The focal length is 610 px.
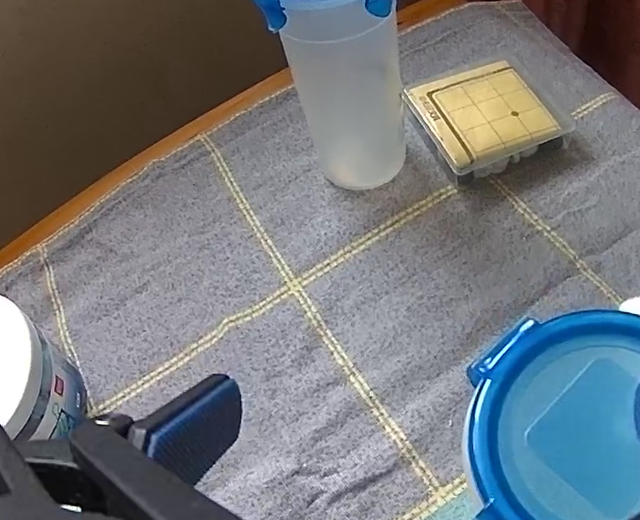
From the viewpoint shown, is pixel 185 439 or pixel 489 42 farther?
pixel 489 42

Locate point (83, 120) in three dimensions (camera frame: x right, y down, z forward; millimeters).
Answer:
(-275, -153, 644)

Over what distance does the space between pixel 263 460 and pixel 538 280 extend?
0.19 m

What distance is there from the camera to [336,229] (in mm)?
395

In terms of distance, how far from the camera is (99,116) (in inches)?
25.65

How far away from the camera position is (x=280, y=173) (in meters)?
0.43

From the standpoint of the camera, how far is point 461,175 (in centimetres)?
39.9

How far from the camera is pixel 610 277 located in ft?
1.10

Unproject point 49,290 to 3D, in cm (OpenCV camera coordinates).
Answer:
(-20.1, 2.3, 41.4)

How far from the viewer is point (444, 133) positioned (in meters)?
0.39

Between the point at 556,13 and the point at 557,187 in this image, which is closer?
the point at 557,187

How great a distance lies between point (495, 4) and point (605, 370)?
1.508 ft

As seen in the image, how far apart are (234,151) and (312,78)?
0.455 ft

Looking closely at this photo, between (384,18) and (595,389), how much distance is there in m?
0.23

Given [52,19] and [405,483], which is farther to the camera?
[52,19]

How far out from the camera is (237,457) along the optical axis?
32.6cm

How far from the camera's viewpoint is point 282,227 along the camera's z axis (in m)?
0.41
